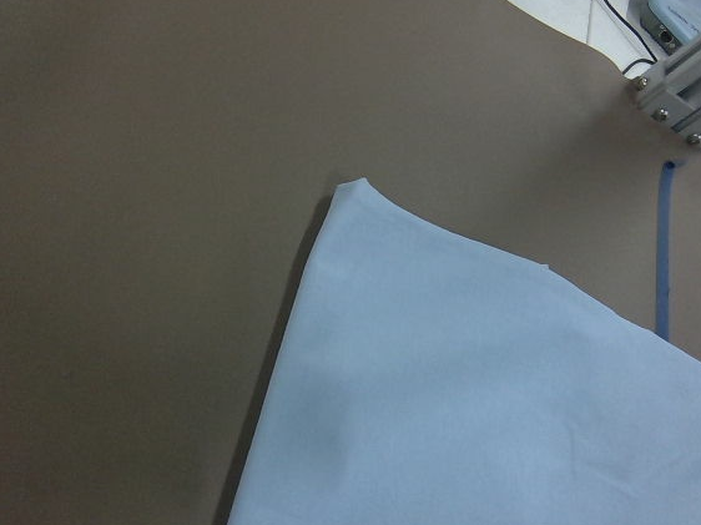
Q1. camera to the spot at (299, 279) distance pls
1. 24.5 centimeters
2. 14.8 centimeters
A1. 1

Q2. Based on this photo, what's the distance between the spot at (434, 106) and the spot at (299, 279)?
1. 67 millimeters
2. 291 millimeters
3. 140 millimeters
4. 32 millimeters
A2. 3

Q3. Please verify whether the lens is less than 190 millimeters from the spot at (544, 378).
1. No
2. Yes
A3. 1

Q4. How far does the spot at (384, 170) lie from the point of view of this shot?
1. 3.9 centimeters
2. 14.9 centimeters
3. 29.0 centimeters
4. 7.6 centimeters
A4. 3

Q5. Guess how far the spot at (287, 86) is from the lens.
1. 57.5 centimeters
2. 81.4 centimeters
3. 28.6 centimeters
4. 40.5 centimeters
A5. 3

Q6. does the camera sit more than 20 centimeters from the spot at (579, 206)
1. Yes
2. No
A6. 1

